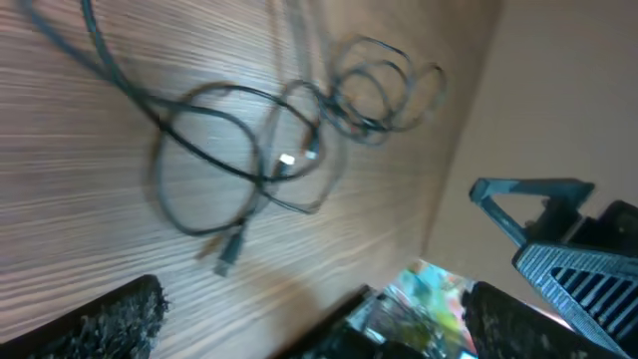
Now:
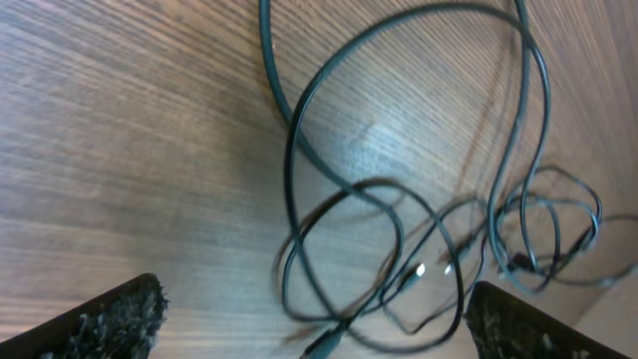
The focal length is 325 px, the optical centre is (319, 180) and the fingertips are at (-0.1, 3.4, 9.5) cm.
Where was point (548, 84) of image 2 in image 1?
out of view
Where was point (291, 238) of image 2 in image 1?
[153, 165]
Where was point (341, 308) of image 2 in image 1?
[233, 216]
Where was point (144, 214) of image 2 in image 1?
out of view
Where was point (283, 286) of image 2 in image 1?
[166, 211]
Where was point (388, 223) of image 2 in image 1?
[234, 129]
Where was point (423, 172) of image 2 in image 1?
[240, 74]
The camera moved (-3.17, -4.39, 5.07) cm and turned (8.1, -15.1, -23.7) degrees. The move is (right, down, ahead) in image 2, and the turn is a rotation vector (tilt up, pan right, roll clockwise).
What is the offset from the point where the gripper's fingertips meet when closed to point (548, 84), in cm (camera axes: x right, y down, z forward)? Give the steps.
Same point in image 1: out of view, so can't triangulate
Depth by eye ≈ 22.0 cm
Right of the camera ≈ 15.7 cm
Down from the camera ≈ -6.6 cm
From the fingertips = (right, down, depth) − fingertips = (15.7, -6.6, 22.0) − (-0.1, 3.4, 9.5) = (15.8, -10.0, 12.5) cm
Would closing now pinch that exact spot? no
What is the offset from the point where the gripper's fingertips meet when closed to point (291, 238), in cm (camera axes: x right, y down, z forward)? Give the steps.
Same point in image 1: (153, 165)
Lens distortion: small
Without the rotation = (153, 165) rotated by (-8.1, 15.1, 23.7) degrees = (258, 166)
Disparity in y = 166 − 238 = -72 px
Pixels from centre = 166 − 180 = -14 px
Depth = (focal length × move down − pixels from centre × move ahead) / disparity = (325 × (-4.39) − (-14) × 5.07) / (-72) = (-1426.75 − (-70.98)) / (-72) = -1355.77 / (-72) = 18.8 cm
Right of the camera = (x − centre x) × depth / focal length = (291 − 319) × 18.8 / 325 = -1.6 cm
Down from the camera = (y − centre y) × depth / focal length = (238 − 180) × 18.8 / 325 = 3.4 cm
From the fingertips = (right, down, depth) − fingertips = (-1.6, 3.4, 18.8) − (-0.1, 3.4, 9.5) = (-1.5, 0.0, 9.3) cm
Would closing now pinch that exact spot? no
